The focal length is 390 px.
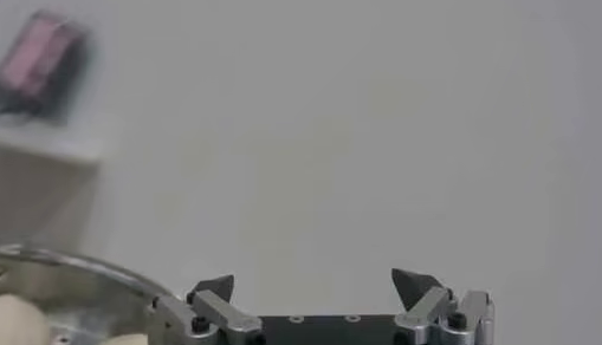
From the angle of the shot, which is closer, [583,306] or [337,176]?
[583,306]

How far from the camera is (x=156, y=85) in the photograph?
87.8 centimetres

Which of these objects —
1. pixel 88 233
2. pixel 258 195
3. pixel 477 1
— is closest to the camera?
pixel 477 1

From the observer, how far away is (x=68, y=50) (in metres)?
1.005

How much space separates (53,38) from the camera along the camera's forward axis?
106.5 centimetres

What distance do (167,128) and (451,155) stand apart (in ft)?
1.872

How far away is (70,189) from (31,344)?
2.351 ft

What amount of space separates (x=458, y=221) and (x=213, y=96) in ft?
1.703

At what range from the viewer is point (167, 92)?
852 millimetres

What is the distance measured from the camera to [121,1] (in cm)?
106.2

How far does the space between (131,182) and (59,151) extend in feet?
0.516

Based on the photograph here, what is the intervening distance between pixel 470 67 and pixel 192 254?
1.749ft

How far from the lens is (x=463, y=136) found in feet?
1.682

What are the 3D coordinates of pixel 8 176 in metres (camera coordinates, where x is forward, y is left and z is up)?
(1.082, 0.825, -0.012)

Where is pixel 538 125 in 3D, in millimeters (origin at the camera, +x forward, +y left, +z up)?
(461, -280, 55)

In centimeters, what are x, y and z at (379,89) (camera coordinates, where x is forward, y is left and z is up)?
(60.0, -11.9, 12.6)

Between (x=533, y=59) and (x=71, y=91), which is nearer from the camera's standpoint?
(x=533, y=59)

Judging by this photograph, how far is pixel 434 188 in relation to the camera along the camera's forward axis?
510mm

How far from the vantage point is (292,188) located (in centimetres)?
62.4

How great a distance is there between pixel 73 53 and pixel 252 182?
68.2 centimetres

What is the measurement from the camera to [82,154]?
860 millimetres

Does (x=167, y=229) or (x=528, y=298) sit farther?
(x=167, y=229)

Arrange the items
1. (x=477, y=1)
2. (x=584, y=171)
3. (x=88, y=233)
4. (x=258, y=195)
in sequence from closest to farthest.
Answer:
(x=584, y=171)
(x=477, y=1)
(x=258, y=195)
(x=88, y=233)
